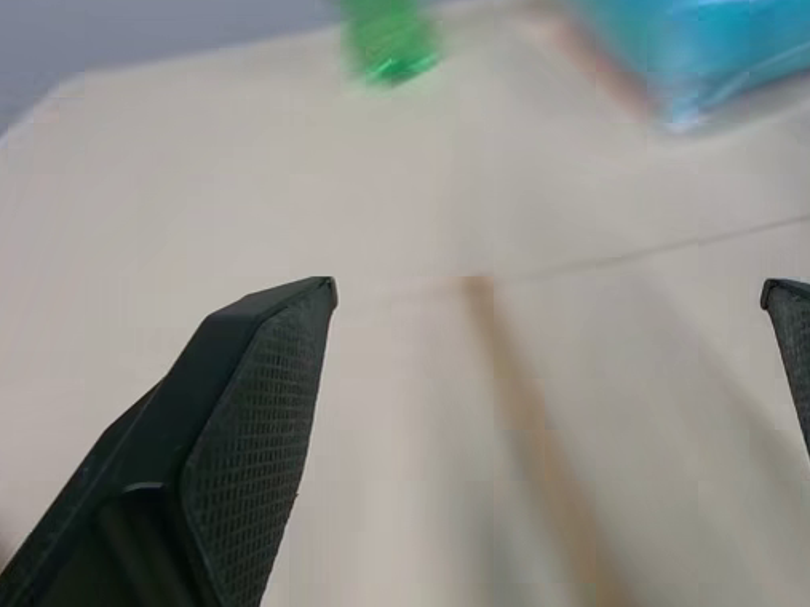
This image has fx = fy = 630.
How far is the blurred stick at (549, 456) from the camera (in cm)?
20.0
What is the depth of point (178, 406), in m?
0.06
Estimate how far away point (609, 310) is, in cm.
24.6
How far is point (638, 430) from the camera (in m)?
0.20
